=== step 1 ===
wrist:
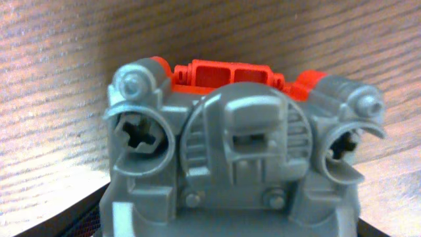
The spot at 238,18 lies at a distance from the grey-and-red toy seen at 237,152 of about 0.056 meters.
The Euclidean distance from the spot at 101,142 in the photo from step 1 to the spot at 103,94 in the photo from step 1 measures 0.022 meters.
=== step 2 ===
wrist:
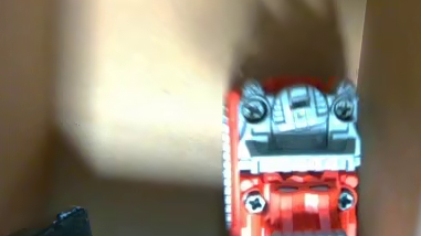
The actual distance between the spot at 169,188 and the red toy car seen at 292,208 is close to 0.095 meters.
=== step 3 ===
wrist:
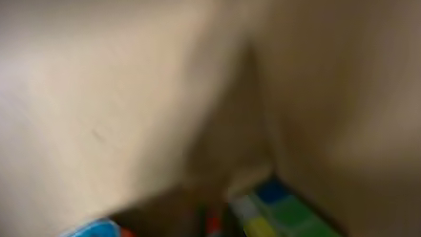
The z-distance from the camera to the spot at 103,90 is 0.131 meters.
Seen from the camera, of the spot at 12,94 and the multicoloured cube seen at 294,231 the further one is the multicoloured cube seen at 294,231.
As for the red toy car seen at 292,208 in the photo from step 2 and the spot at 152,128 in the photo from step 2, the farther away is the spot at 152,128 in the photo from step 2.
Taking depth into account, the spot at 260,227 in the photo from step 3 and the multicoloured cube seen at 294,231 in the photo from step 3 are 0.016 meters apart.
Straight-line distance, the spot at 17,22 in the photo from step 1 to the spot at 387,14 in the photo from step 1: 0.148 meters.
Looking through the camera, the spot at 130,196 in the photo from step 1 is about 0.061 meters away.
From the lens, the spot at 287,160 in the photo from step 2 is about 0.153 meters away.
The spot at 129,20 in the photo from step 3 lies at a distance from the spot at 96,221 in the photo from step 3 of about 0.092 meters.
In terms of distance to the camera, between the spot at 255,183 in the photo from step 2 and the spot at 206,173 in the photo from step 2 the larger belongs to the spot at 206,173 in the photo from step 2.
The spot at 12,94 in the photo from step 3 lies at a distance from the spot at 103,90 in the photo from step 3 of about 0.034 meters.
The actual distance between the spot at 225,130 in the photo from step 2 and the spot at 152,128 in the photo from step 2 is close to 0.062 meters.
